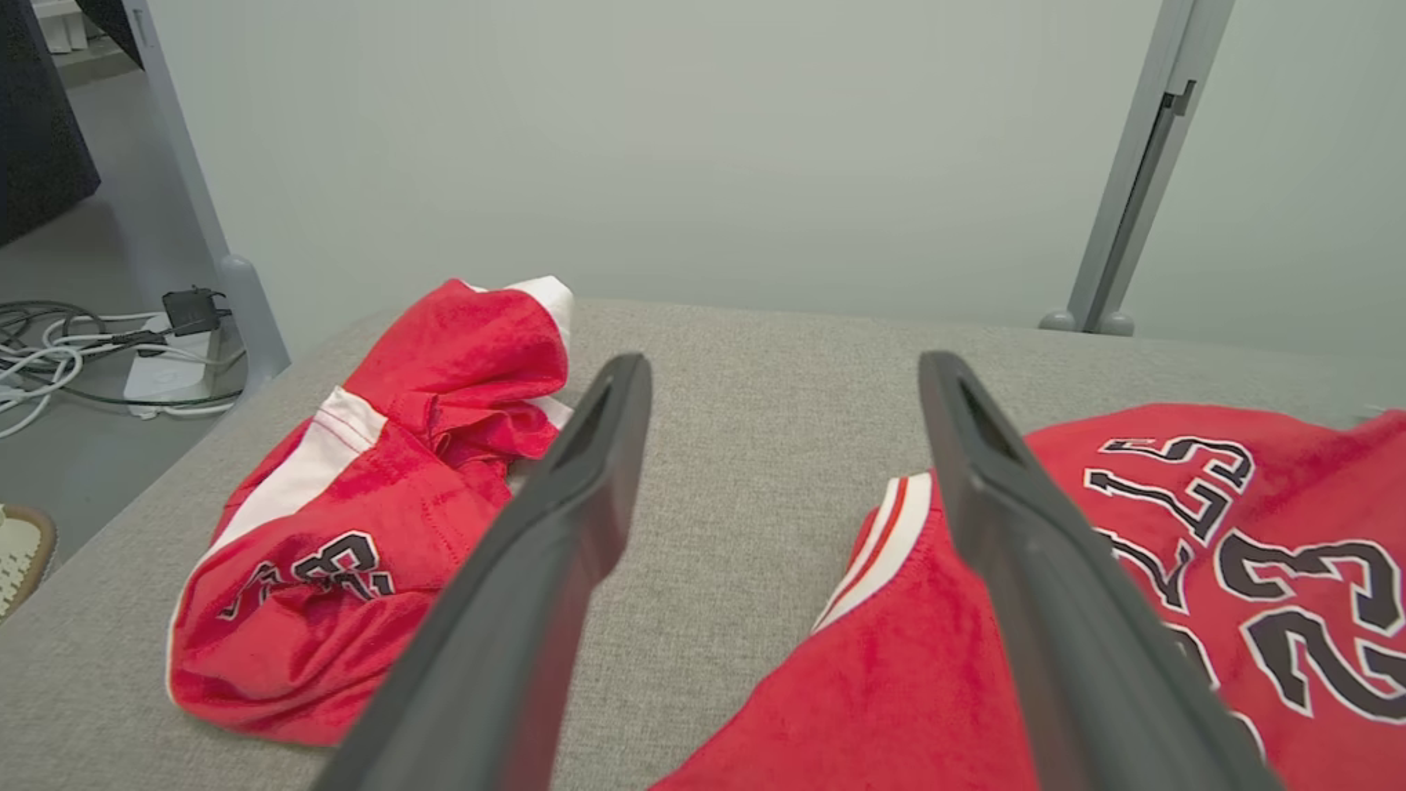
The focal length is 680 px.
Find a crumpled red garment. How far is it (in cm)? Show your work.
Pixel: (375, 515)
Endpoints: (212, 723), (523, 282)
Span in pixels = √((523 − 212)² + (723 − 282)²) = 540 px
Real span ≈ 19.6 cm
Distance from the camera = focal length × real span ÷ span in pixels = 680 × 19.6 ÷ 540 = 24.7 cm
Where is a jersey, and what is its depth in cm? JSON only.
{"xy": [1299, 598], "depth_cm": 25.9}
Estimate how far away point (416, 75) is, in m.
0.649
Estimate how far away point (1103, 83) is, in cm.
64.9
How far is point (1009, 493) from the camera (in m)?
0.077
